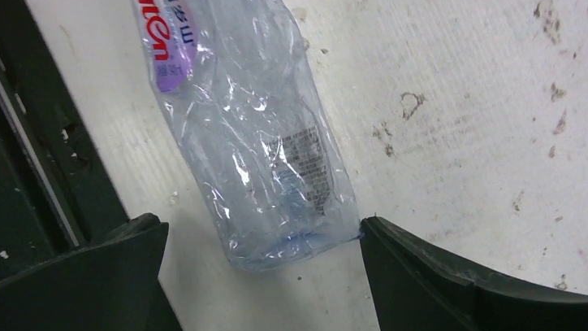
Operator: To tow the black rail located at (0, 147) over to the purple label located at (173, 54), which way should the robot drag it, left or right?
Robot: Right
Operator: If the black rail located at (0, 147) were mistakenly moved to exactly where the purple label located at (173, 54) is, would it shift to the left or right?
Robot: Right
